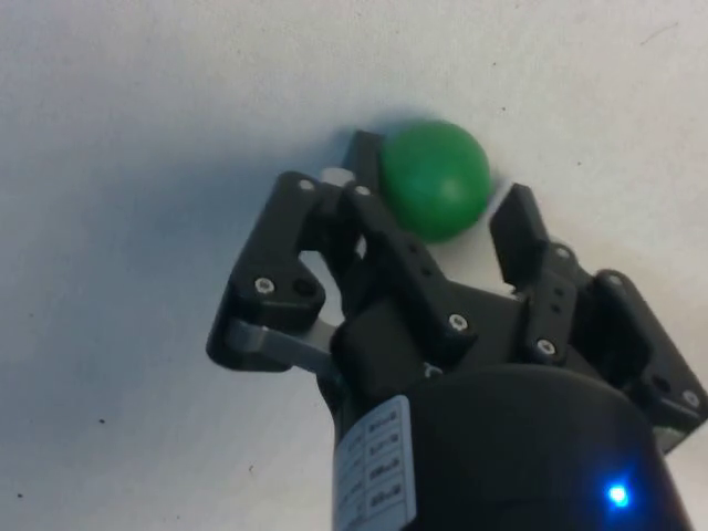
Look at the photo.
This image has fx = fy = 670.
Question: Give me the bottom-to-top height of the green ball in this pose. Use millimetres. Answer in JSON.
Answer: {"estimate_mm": 44}

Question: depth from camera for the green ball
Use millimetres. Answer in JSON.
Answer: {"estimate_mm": 218}

